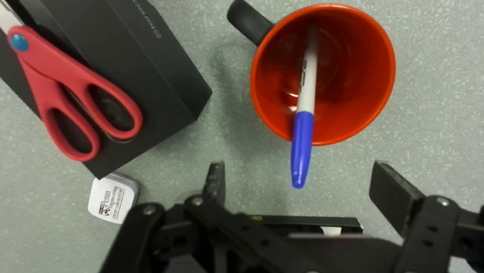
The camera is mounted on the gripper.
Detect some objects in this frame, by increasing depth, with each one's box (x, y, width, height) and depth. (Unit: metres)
red scissors: [7, 26, 136, 136], 0.177 m
black box: [0, 0, 212, 178], 0.179 m
blue marker: [291, 26, 27, 162], 0.179 m
orange mug: [227, 0, 169, 146], 0.212 m
black box: [249, 215, 114, 22], 0.308 m

